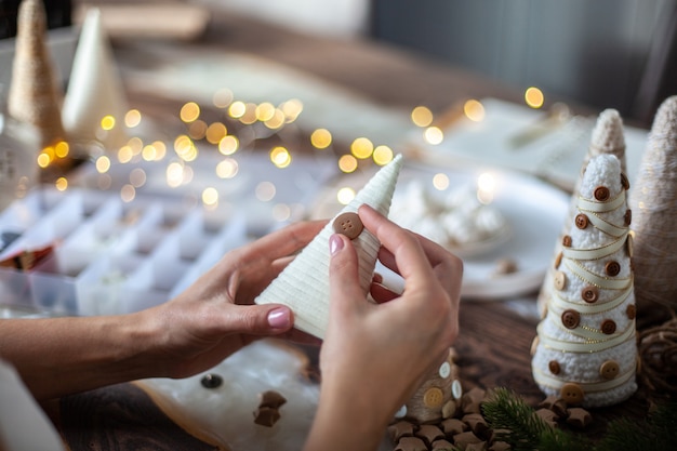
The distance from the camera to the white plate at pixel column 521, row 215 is 130 cm.
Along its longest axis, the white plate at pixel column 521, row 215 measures 25 cm.
